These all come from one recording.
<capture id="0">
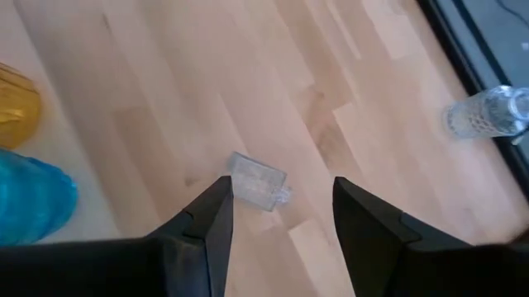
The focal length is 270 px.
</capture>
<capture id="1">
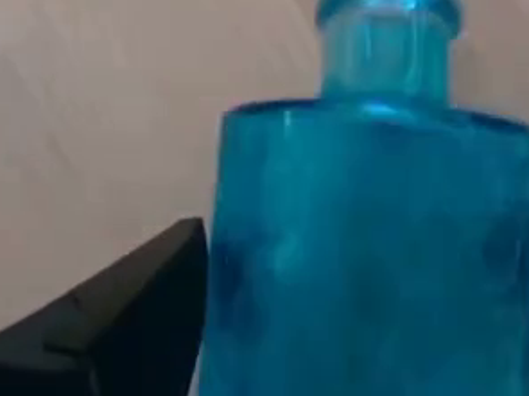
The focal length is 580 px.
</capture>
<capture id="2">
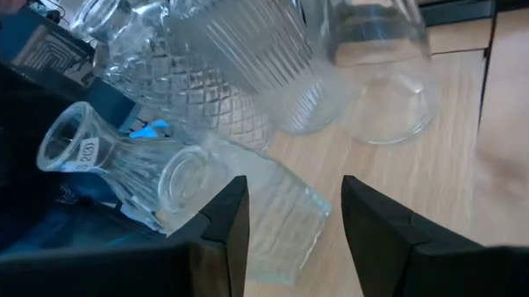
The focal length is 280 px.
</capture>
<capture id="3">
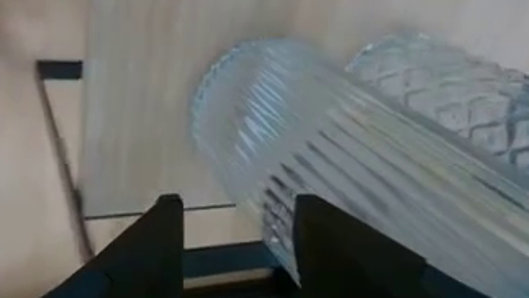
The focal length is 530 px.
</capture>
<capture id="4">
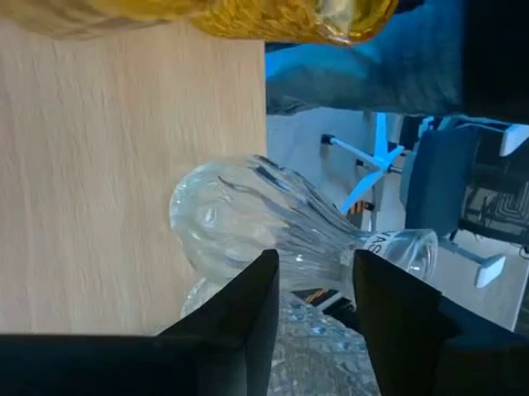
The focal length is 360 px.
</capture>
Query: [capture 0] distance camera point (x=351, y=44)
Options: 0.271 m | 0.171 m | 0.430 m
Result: 0.430 m
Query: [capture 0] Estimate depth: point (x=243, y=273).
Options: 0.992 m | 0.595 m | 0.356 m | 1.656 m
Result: 0.356 m
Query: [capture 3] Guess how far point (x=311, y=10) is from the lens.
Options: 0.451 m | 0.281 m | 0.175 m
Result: 0.175 m
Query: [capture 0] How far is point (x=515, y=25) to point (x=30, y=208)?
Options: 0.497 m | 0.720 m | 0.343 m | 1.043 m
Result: 0.720 m
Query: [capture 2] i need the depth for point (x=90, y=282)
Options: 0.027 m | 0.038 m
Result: 0.038 m
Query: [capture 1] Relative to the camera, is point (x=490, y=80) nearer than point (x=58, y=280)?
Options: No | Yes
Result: Yes
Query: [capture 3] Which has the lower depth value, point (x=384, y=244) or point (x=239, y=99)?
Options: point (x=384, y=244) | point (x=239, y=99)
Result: point (x=384, y=244)
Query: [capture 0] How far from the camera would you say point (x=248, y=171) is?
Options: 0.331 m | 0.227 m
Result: 0.331 m
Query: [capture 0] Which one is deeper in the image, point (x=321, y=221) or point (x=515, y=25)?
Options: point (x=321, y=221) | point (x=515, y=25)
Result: point (x=515, y=25)
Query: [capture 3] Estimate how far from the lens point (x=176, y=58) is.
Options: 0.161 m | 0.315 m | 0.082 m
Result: 0.161 m
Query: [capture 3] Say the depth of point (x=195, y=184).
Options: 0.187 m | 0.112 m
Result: 0.187 m
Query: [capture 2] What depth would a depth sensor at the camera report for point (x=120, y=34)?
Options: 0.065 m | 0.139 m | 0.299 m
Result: 0.139 m
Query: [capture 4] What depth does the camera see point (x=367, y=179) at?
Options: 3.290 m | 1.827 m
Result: 1.827 m
